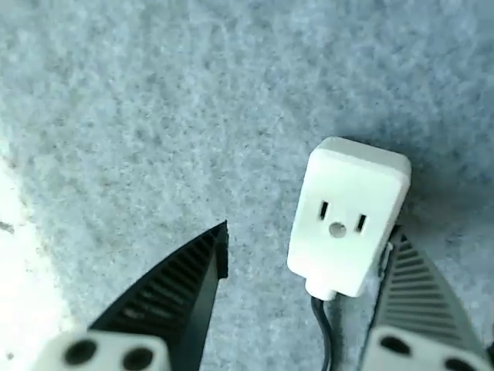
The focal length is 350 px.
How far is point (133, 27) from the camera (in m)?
0.130
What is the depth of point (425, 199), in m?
0.121
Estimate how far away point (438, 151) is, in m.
0.115
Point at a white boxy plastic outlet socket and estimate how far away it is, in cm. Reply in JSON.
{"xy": [356, 185], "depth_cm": 10.5}
